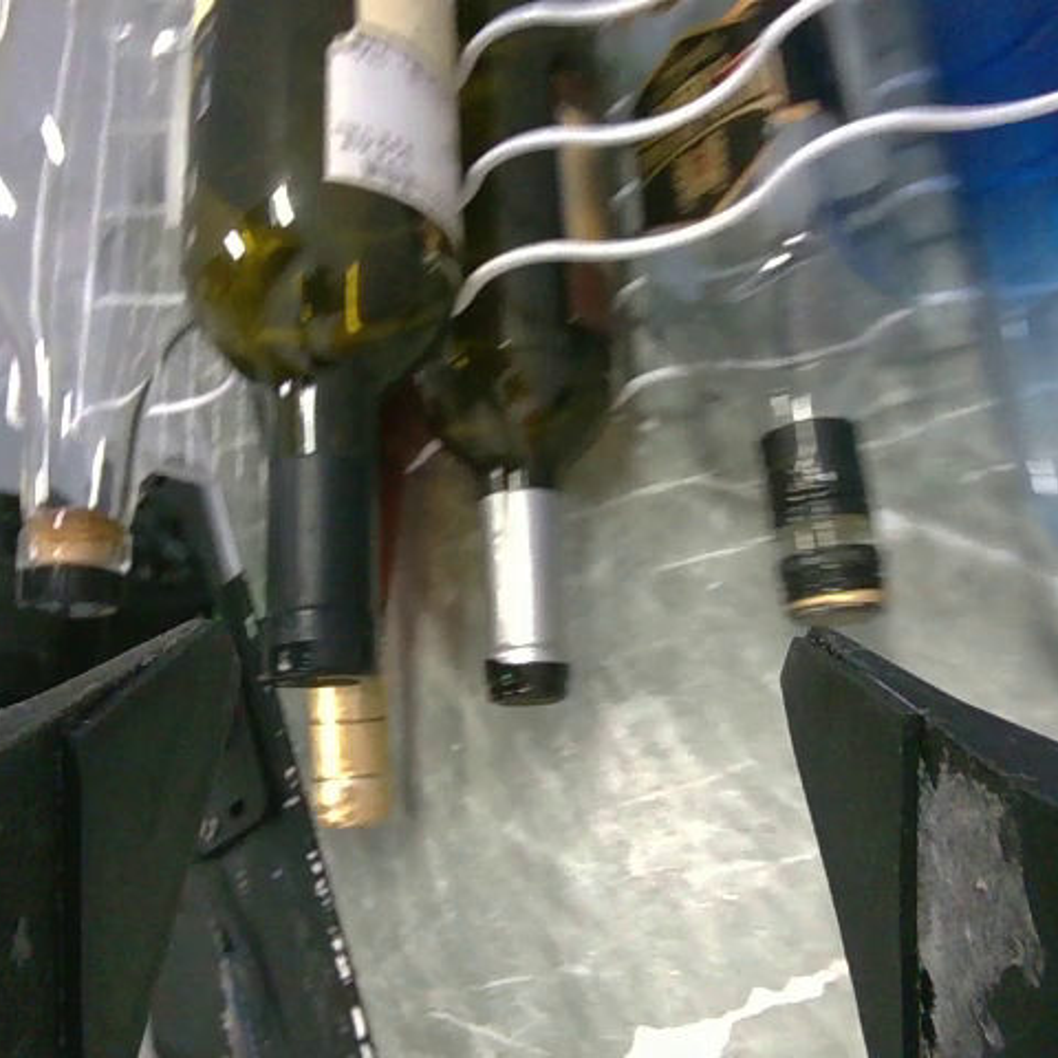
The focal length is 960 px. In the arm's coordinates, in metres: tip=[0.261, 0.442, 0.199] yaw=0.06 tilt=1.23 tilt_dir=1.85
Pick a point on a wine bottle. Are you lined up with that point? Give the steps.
Wine bottle: pixel (325, 175)
Spot straight below the gripper: (837, 732)
Error right in the image ≈ -0.070 m
Error up in the image ≈ 0.126 m
Image right, in the arm's axes = (cos(yaw), sin(yaw)) = (cos(0.06), sin(0.06)) = (0.998, 0.060)
Image up, in the arm's axes = (-sin(yaw), cos(yaw)) = (-0.060, 0.998)
Move = error right × image right + error up × image up = -0.070 × (0.998, 0.060) + 0.126 × (-0.060, 0.998) = (-0.077, 0.122) m
Target = tip + move = (0.261, 0.442) + (-0.077, 0.122) = (0.184, 0.564) m
Length of the move = √((-0.077)² + 0.122²) = 0.144 m
Lined up (within 0.02 m)? 0.144 ≥ 0.02, so no
